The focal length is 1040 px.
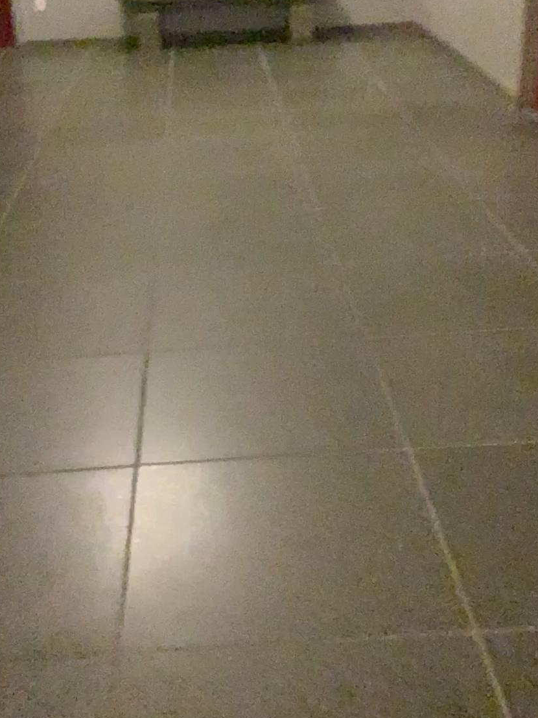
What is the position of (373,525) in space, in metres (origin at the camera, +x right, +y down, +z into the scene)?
(0.23, 0.37, 2.34)

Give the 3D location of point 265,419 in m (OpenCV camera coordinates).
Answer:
(-0.01, 0.16, 2.78)

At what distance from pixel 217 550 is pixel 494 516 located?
0.63 m

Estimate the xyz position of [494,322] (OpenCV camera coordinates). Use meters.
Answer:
(0.71, -0.12, 3.29)

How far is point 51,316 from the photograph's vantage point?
11.3 ft

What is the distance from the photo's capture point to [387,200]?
4.47 metres

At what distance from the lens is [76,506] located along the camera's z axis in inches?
96.0

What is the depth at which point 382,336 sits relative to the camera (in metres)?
3.23

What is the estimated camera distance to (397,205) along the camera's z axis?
4.41 m

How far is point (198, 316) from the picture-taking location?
3.41 metres

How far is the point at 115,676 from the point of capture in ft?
6.36

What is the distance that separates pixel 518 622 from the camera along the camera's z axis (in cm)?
203

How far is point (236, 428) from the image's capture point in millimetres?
2736
